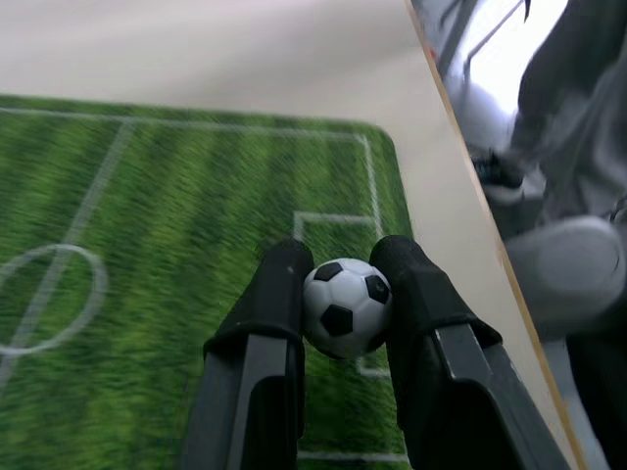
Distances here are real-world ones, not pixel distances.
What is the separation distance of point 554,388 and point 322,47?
0.213 metres

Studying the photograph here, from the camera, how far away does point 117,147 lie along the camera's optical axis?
6.58 inches

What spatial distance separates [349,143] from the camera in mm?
175

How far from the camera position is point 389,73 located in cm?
21.9

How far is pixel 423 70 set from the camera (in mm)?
225

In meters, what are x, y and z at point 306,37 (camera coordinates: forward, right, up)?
(0.242, -0.005, 0.126)

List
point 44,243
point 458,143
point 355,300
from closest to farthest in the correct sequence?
point 355,300 < point 44,243 < point 458,143

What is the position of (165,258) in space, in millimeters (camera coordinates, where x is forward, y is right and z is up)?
(131, -50, -8)

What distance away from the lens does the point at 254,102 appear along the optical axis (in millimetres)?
193

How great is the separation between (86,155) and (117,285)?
0.073 m

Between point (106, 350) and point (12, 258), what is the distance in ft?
0.174

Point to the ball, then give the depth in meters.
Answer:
[345,306], 0.077 meters

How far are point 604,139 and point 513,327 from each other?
88.2 cm

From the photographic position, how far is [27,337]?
0.112 metres

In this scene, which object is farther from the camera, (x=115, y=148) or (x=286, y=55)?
(x=286, y=55)

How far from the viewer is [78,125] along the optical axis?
6.93 inches

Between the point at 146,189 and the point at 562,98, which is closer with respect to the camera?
the point at 146,189

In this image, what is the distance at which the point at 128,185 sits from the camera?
15.3cm
